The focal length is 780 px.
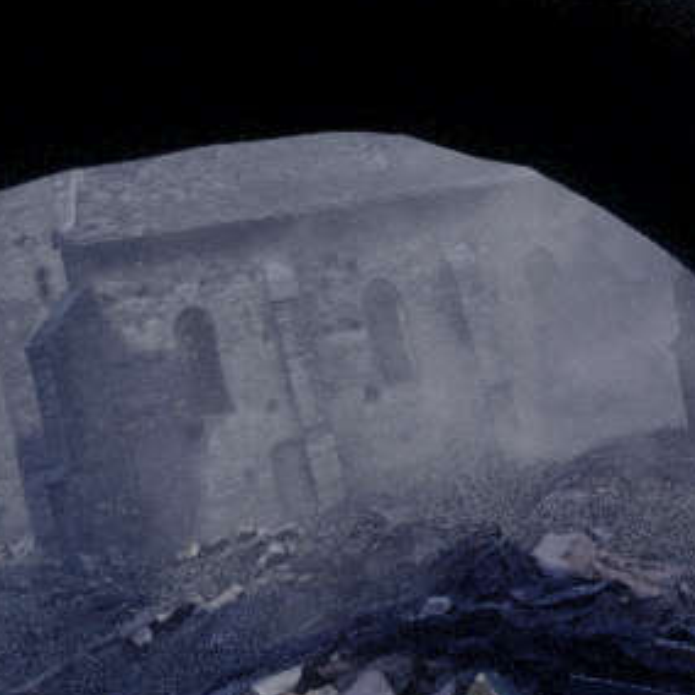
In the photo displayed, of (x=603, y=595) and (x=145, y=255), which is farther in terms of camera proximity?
(x=145, y=255)

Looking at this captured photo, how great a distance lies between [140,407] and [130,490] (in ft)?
6.14

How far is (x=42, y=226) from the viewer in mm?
21831

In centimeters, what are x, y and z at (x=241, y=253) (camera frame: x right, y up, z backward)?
(-230, 218, -1959)

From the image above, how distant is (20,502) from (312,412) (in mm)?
11446

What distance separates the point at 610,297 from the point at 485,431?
5040mm

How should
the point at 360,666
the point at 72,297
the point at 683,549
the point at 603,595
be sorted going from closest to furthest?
the point at 360,666
the point at 603,595
the point at 683,549
the point at 72,297

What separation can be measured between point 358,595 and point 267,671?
1845mm

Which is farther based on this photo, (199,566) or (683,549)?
(199,566)

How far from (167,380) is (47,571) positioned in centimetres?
470

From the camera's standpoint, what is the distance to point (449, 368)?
1965cm

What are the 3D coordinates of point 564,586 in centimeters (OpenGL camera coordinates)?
(188, -207, -646)

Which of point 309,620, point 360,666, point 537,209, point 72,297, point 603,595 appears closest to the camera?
point 360,666

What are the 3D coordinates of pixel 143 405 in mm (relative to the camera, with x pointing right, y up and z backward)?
(-4391, -1359, -19120)

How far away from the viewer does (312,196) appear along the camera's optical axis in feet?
64.9

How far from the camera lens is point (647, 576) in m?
6.48

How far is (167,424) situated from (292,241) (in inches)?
203

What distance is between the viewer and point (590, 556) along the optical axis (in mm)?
7007

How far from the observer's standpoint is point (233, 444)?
62.8ft

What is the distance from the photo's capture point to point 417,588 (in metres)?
8.01

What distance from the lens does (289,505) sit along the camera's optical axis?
19.1 m

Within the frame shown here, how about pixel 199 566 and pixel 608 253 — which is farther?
pixel 608 253

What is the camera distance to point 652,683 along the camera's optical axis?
3999 mm
